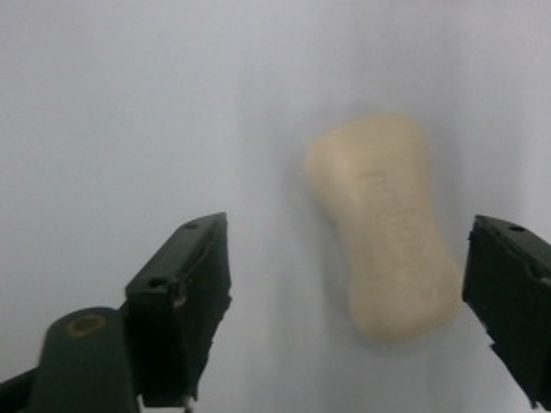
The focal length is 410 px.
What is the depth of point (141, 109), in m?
0.17
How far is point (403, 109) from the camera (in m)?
0.18
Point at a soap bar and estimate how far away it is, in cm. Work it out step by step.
Pixel: (366, 162)
Endpoints: (354, 120), (422, 333)
Span in the image = √((422 − 354)² + (333 − 120)²) = 224 px
True span ≈ 8.9 cm
Distance from the camera = focal length × true span / span in the image = 410 × 8.9 / 224 = 16.3 cm
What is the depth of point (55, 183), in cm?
16.4
